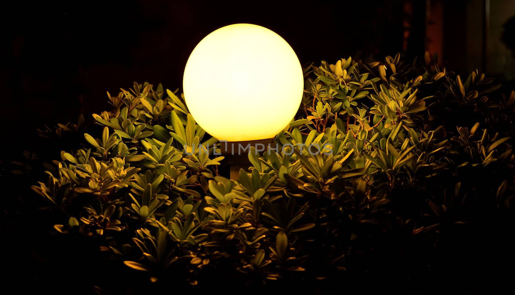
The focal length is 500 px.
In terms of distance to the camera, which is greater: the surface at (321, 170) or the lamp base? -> The lamp base.
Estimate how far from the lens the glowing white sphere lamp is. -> About 989 mm.
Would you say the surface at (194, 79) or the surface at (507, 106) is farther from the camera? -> The surface at (507, 106).
